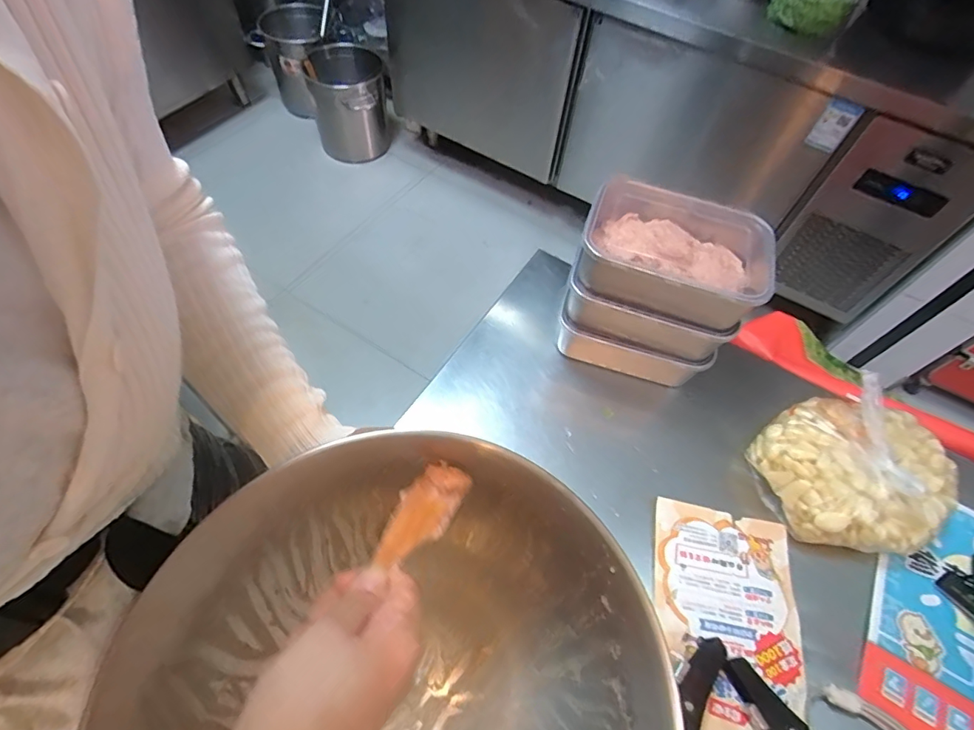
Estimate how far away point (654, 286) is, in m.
0.461
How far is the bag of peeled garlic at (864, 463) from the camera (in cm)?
50.7
